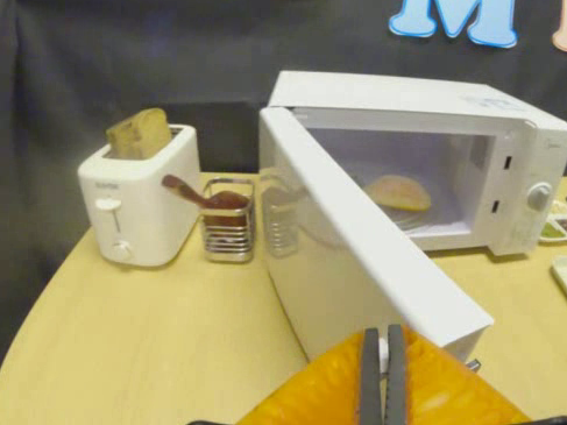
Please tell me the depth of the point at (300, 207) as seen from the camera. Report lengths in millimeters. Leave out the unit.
261

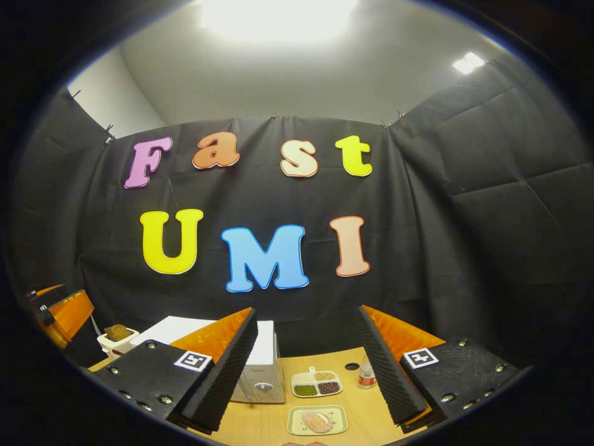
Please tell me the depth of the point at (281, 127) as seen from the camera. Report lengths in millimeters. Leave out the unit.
958

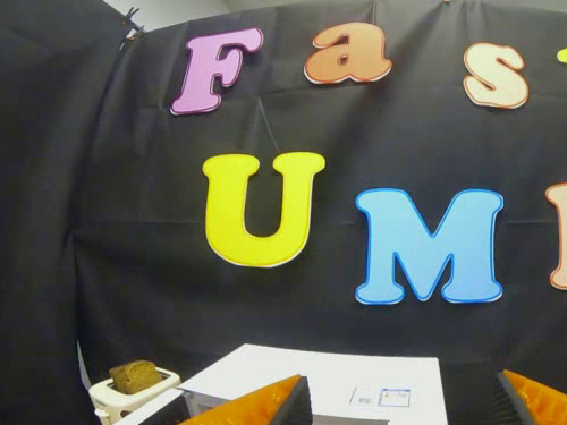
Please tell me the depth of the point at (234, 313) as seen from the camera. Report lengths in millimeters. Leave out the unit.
874

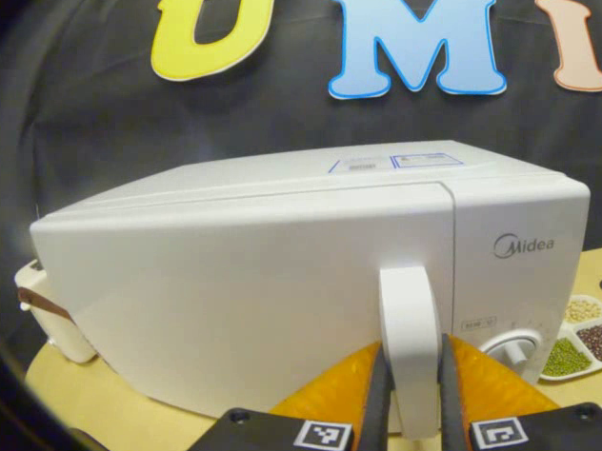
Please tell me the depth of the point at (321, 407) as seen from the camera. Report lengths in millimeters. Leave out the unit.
88

